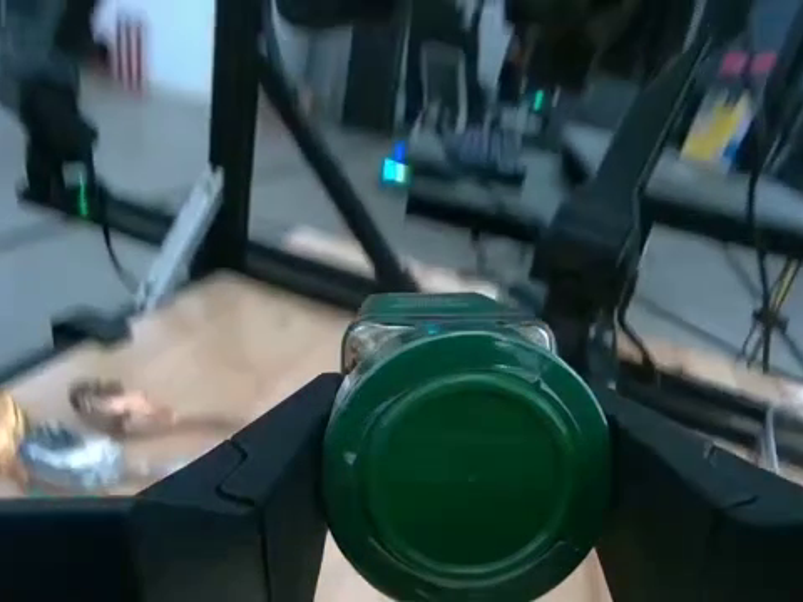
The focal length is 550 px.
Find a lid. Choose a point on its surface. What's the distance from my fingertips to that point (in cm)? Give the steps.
Where the fingertips would meet: pixel (462, 394), depth ~ 10.9 cm
Lid: pixel (465, 470), depth ~ 8.0 cm
Forward = object depth - fingertip depth = 8.0 - 10.9 = -2.9 cm
Right of the fingertips ~ -0.2 cm
Down from the fingertips ~ 0.6 cm
Total distance = sqrt(forward**2 + right**2 + down**2) = sqrt((-2.9)**2 + (-0.2)**2 + 0.6**2) = 3.0 cm
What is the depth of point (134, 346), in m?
0.436
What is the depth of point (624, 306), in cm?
50.0
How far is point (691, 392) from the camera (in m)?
0.503
